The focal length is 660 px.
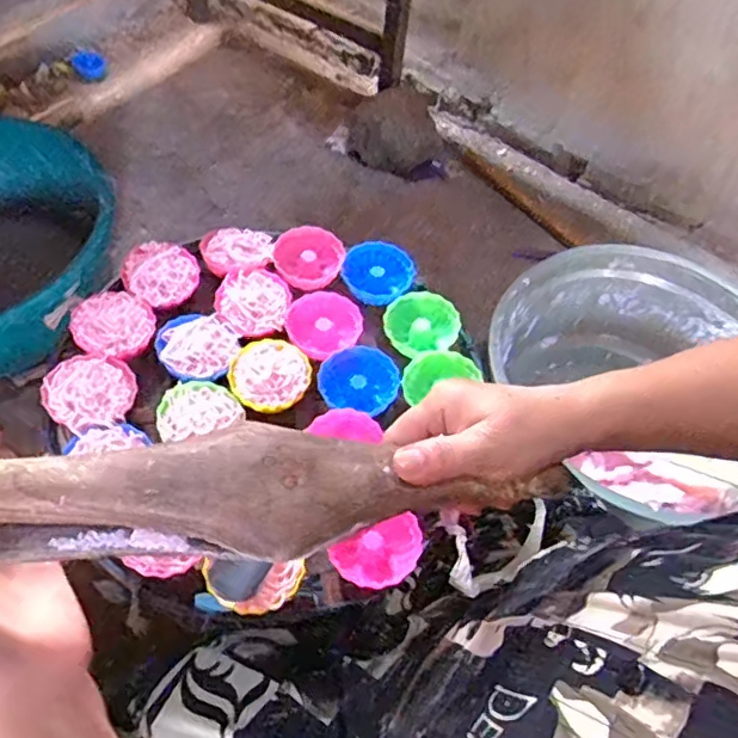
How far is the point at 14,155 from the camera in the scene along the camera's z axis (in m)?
1.05

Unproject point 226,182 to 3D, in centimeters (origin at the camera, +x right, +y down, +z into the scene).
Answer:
(-26.4, -34.5, 122.7)

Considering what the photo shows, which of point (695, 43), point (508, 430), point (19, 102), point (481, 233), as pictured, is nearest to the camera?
point (508, 430)

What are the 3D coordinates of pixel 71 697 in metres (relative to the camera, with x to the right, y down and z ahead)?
(-0.128, 0.141, 0.285)

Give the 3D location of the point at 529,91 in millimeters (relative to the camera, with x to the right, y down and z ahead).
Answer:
(301, -520, 1244)

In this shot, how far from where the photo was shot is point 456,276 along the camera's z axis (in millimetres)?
1156

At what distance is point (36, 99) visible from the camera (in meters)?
1.33

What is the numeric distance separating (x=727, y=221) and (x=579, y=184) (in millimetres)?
278

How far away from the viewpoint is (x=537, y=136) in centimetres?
126.2

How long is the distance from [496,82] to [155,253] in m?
0.94

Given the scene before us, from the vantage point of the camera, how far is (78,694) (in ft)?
0.94

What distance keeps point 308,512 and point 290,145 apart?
1.09 meters

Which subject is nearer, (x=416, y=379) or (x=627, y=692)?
(x=627, y=692)

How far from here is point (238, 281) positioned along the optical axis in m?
0.56

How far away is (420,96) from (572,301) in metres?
0.60

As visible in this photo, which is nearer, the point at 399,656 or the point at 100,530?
the point at 100,530

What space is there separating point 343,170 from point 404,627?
0.89 m

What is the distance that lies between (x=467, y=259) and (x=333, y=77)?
59.3 centimetres

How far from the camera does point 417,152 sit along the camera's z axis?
1221 mm

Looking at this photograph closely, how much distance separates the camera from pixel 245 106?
1.35m

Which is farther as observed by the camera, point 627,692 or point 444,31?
point 444,31

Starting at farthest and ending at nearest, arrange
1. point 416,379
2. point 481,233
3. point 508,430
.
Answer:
point 481,233 > point 416,379 > point 508,430

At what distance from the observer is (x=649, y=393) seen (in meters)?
0.37
